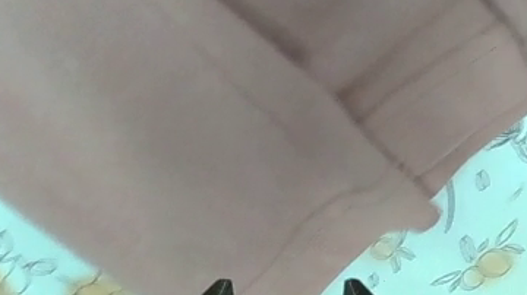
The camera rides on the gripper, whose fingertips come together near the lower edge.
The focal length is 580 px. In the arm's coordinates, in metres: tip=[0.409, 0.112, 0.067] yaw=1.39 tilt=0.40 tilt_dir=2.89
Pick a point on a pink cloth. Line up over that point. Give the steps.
Pink cloth: at (221, 67)
Spot straight below the gripper: (284, 207)
Gap right in the picture ~ -0.018 m
Gap up in the picture ~ 0.045 m
Picture right, in the arm's axes = (cos(yaw), sin(yaw)) = (cos(1.39), sin(1.39)) = (0.180, 0.984)
Picture up, in the arm's axes = (-sin(yaw), cos(yaw)) = (-0.984, 0.180)
Move = gap right * picture right + gap up * picture up = -0.018 * (0.180, 0.984) + 0.045 * (-0.984, 0.180) = (-0.048, -0.010) m
Target = tip + move = (0.409, 0.112) + (-0.048, -0.010) = (0.361, 0.102) m
Distance to move = sqrt((-0.048)**2 + (-0.010)**2) = 0.049 m
Already lined up (within 0.02 m)? 0.049 >= 0.02, so no
